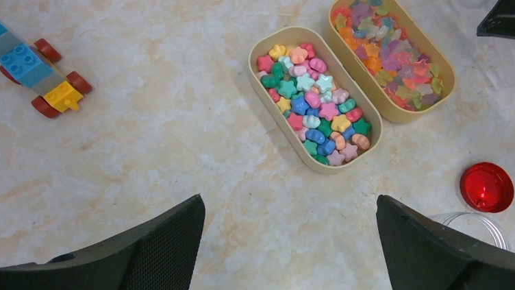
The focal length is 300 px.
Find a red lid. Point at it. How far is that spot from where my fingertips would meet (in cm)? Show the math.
Where the fingertips would meet: at (290, 203), depth ≈ 14.9 cm
Red lid: at (485, 184), depth ≈ 37.9 cm
Forward = object depth − fingertip depth = 37.9 − 14.9 = 23.0 cm
Right of the fingertips ≈ 25.3 cm
Down from the fingertips ≈ 0.7 cm
Straight-line distance = √(forward² + right² + down²) = √(23.0² + 25.3² + 0.7²) = 34.2 cm
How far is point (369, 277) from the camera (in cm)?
34.5
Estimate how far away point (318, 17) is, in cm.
43.2
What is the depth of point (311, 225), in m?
0.356
